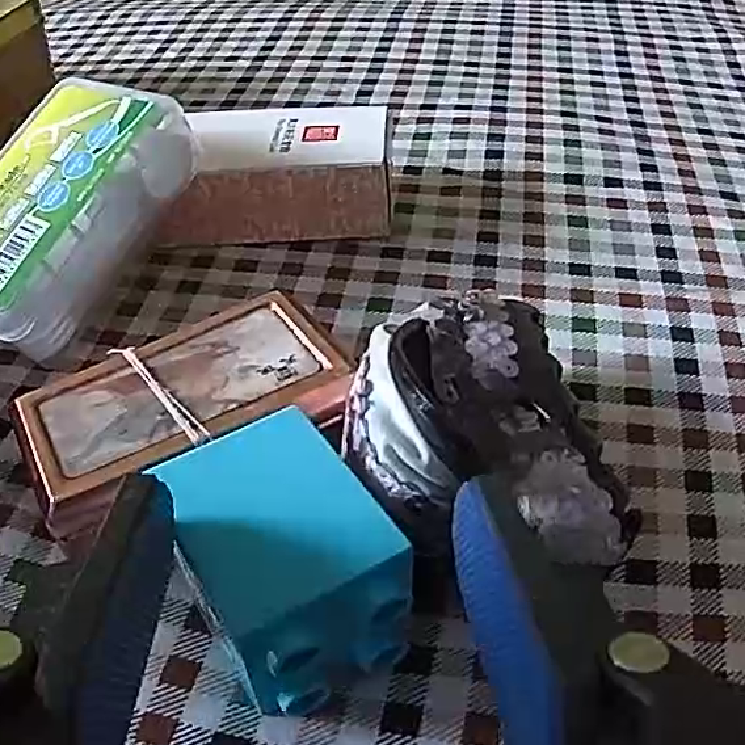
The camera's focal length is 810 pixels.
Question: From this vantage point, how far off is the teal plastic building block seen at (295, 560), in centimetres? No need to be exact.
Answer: 12

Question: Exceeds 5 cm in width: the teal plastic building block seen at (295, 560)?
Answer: nope

